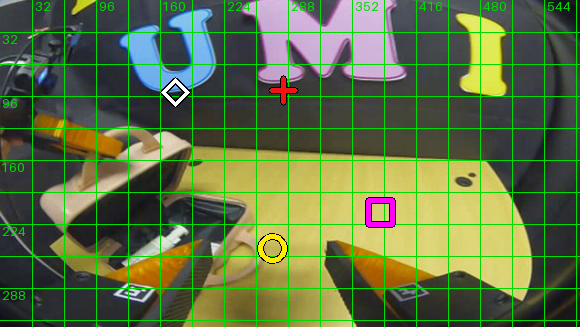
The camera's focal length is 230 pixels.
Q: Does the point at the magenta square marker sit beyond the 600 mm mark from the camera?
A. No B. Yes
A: A
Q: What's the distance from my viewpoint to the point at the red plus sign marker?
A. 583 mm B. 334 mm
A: A
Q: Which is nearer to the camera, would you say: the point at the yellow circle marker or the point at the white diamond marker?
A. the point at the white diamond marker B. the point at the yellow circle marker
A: B
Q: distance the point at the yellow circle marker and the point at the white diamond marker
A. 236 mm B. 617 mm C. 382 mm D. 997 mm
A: B
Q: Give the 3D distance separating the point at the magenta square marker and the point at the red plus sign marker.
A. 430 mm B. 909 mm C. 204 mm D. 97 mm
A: A
